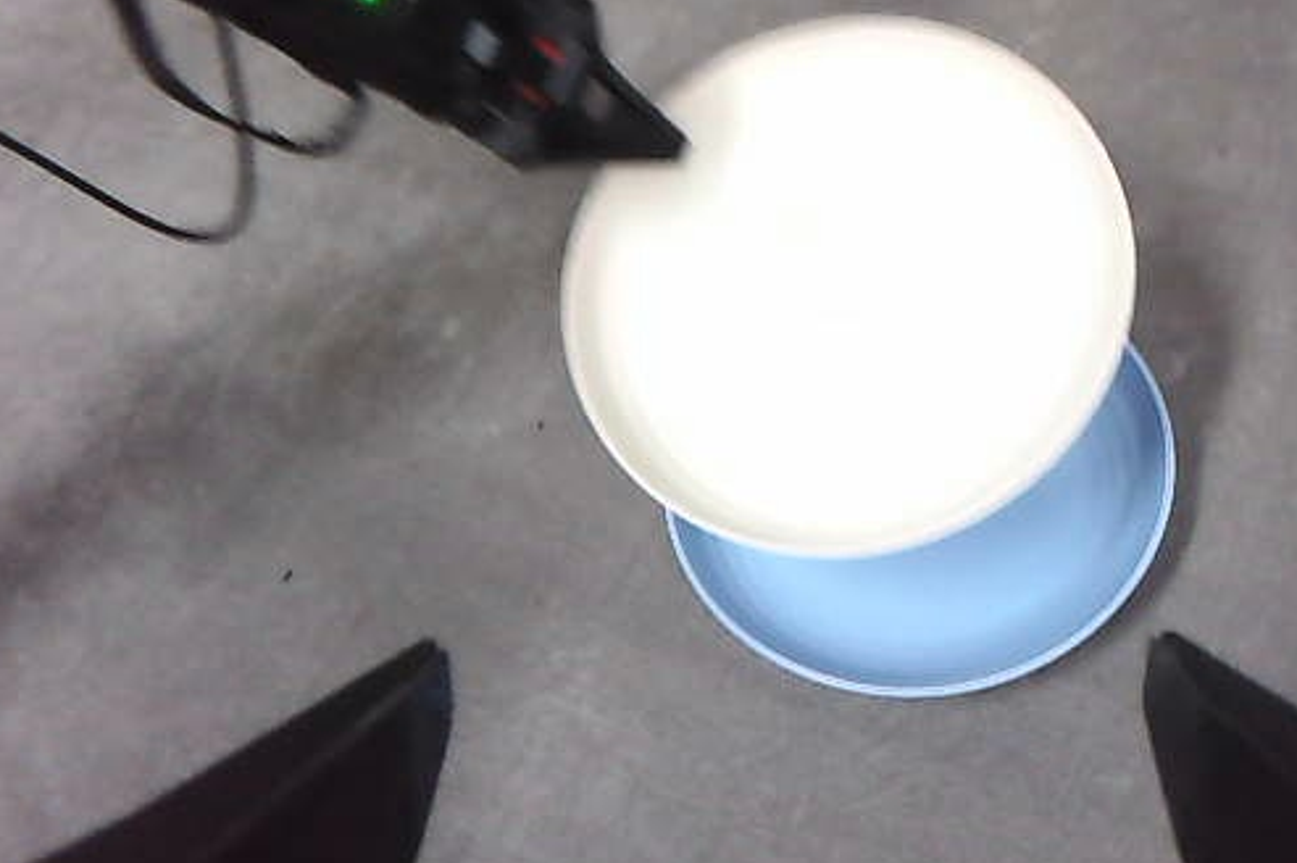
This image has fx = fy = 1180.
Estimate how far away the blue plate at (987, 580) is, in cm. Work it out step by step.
Actual size ≈ 17.2 cm
Opposite edges: (735, 635), (1173, 478)
Apparent size = √((1173 - 735)² + (635 - 478)²) = 465 px
Depth = focal length × actual size / apparent size = 1180 × 17.2 / 465 = 43.6 cm
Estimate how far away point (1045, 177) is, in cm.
40.2
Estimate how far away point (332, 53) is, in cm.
35.3
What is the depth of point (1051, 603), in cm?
43.9
